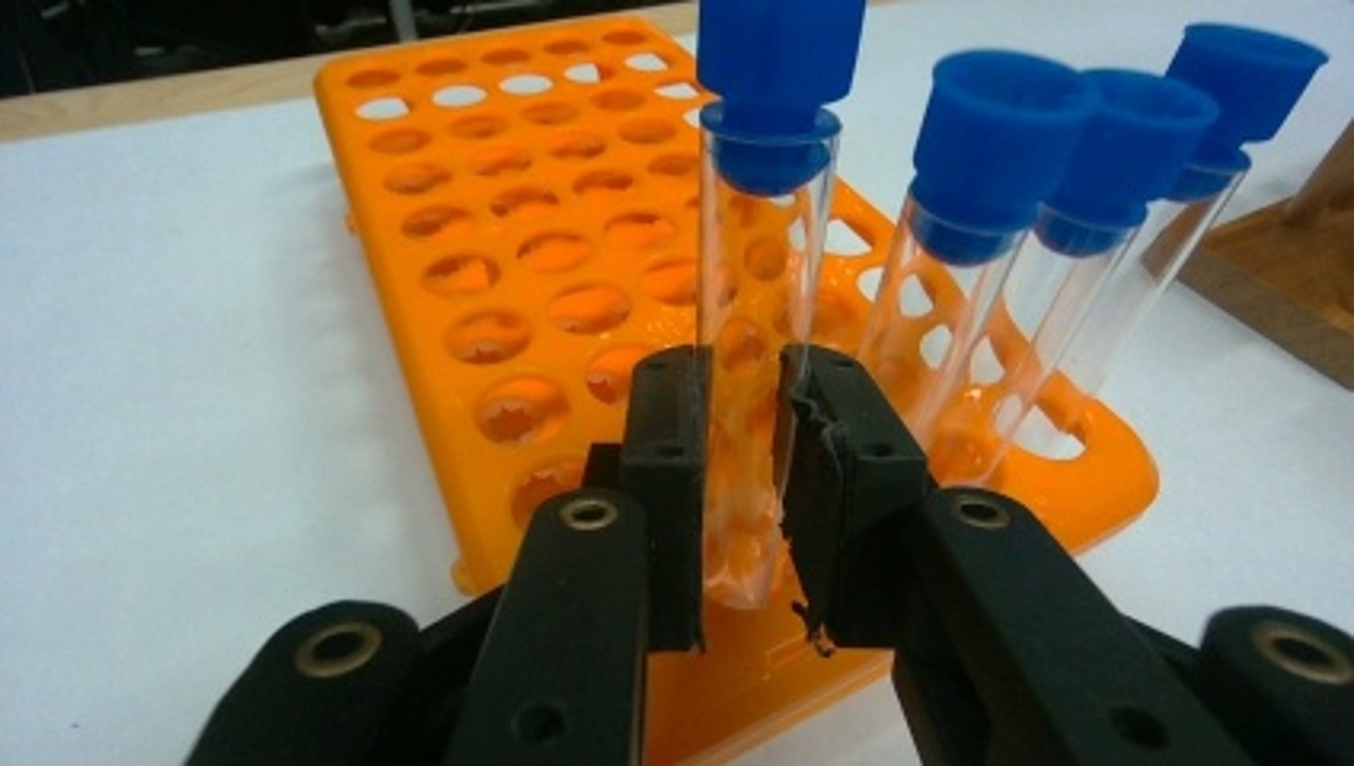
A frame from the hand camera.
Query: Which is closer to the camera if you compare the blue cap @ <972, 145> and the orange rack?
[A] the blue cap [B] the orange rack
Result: [A] the blue cap
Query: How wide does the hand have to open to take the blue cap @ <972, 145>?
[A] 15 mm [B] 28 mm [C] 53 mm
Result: [A] 15 mm
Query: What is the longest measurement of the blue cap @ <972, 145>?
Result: 22 mm
